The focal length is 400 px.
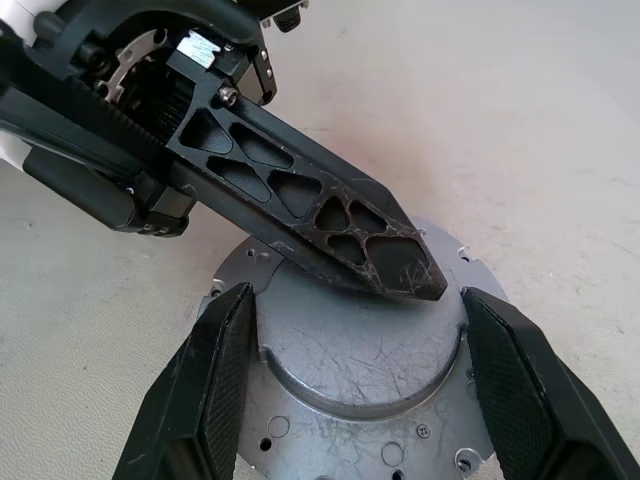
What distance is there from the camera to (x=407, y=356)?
0.303ft

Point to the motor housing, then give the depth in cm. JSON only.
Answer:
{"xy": [351, 359], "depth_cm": 9.2}

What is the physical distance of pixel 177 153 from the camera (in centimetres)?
8.6

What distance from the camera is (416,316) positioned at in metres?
0.10

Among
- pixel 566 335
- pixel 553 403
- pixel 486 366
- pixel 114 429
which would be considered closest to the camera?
pixel 553 403

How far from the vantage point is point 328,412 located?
89 mm

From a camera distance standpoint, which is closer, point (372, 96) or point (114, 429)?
point (114, 429)

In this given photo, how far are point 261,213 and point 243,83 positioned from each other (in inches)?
1.34

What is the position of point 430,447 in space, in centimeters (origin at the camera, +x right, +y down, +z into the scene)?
(2.5, 4.4, 8.4)

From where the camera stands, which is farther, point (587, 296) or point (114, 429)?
point (587, 296)

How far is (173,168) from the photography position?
0.291ft

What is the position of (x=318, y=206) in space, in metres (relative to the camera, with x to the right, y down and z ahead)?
(0.001, -0.008, 0.091)

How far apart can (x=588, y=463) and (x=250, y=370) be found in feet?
0.22

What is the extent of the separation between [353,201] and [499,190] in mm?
123

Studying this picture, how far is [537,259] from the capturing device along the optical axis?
0.16 m

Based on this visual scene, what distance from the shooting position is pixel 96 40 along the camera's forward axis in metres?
0.08

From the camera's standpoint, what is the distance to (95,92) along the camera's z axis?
79 millimetres

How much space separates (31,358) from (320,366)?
10.1 cm
